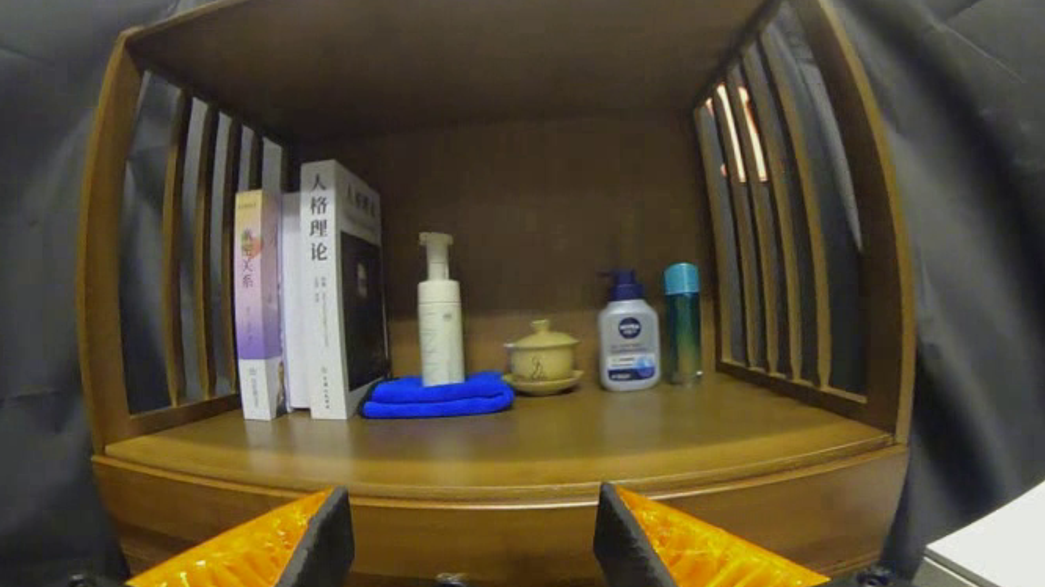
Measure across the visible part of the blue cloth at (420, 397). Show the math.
Physical span ≈ 13.1 cm
Edges: (367, 401), (512, 391)
Span in pixels = √((512 − 367)² + (401 − 391)²) = 145 px
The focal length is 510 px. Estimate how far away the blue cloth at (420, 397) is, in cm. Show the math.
Distance from the camera = focal length × physical span ÷ span in pixels = 510 × 13.1 ÷ 145 = 46.1 cm
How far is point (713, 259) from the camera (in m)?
0.562
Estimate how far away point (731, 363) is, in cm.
51.8
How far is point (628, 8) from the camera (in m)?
0.346
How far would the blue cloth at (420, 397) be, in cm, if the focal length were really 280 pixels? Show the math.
Distance from the camera = focal length × physical span ÷ span in pixels = 280 × 13.1 ÷ 145 = 25.3 cm
